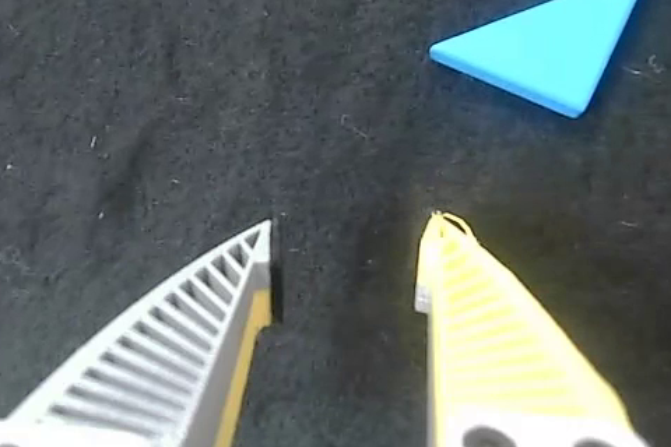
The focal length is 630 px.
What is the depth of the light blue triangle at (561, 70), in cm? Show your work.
True span ≈ 2.5 cm
Edge pixels: (537, 6), (579, 117)
Apparent span = √((579 − 537)² + (117 − 6)²) = 119 px
Distance = focal length × true span ÷ apparent span = 630 × 2.5 ÷ 119 = 13.2 cm
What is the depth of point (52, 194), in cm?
16.0
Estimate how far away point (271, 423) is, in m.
0.14
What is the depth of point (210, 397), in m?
0.09
